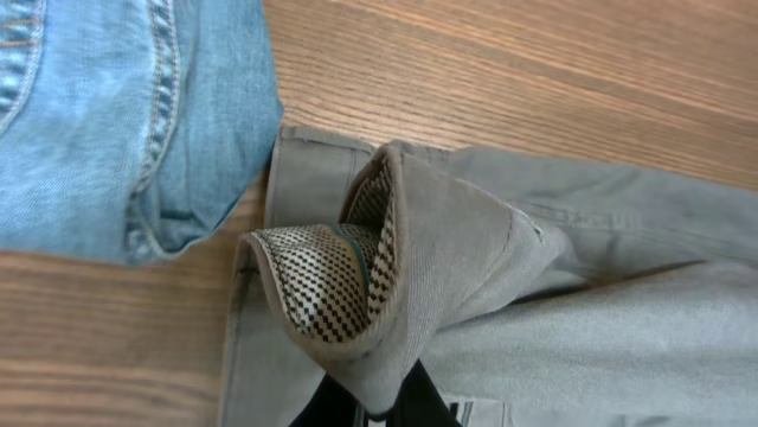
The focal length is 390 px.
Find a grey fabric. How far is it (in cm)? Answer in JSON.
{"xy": [624, 333], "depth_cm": 23.9}
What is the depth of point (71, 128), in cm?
14.6
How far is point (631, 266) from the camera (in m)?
0.256
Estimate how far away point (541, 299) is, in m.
0.240
